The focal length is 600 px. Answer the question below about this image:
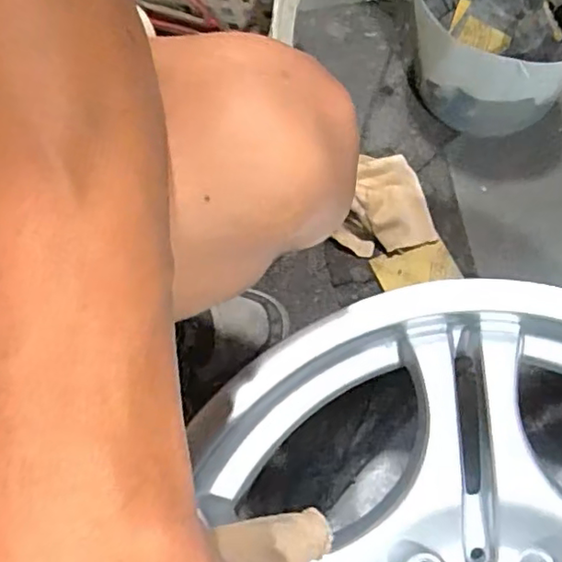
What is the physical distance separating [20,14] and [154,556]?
16.9 centimetres

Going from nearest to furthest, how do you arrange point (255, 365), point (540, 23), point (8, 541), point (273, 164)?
point (8, 541) → point (273, 164) → point (255, 365) → point (540, 23)

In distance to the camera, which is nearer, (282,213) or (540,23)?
(282,213)

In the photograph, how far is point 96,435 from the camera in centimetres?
16.2

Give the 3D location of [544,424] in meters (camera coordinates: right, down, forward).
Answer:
(0.250, 0.135, 0.548)

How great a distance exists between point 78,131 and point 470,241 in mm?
489

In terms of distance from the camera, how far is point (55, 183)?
0.187 m

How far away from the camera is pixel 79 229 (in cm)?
18.5

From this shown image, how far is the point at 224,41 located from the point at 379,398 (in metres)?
0.399

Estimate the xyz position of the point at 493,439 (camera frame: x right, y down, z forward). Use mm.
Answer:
(142, 104, 392)

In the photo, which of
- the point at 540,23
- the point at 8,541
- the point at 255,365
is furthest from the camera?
the point at 540,23

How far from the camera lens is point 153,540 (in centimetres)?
15.4

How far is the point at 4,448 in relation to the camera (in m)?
0.158

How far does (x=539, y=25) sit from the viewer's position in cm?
52.2

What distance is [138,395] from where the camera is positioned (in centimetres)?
17.4

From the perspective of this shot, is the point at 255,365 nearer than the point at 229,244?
No

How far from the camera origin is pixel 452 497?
0.394 m

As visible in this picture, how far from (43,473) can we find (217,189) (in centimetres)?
12.2

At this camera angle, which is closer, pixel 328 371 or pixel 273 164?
pixel 273 164

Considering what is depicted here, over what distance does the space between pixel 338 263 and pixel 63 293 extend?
18.37 inches

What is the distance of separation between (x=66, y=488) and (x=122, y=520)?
0.59 inches

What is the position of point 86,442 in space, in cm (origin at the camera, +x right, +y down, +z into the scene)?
(-4.6, 3.9, 16.1)

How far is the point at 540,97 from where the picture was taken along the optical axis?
0.515 meters
